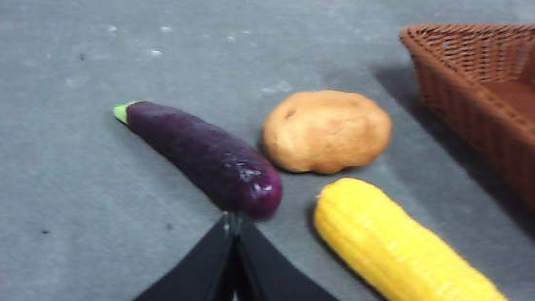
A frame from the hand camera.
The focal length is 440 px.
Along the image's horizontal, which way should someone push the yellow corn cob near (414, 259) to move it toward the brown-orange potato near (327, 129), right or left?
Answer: left
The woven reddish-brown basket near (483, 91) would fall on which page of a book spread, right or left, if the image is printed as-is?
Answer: right
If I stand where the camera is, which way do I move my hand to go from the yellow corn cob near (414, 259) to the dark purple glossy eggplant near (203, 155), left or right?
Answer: left
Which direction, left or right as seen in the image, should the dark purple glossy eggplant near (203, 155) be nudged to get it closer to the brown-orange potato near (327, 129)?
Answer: right
